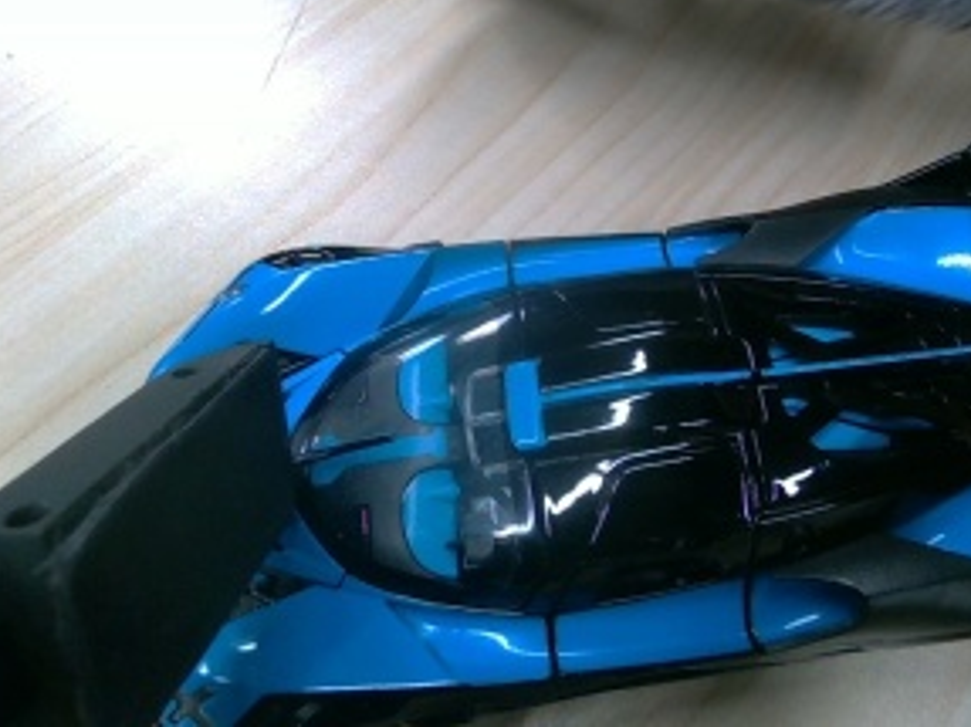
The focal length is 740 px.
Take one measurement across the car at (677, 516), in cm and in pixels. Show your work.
Real size ≈ 6.2 cm
Edge pixels: (634, 234), (702, 672)
Apparent size = √((702 - 634)² + (672 - 234)²) = 443 px
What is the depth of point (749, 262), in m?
0.108
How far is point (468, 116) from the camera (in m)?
0.156
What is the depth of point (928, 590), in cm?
8.7
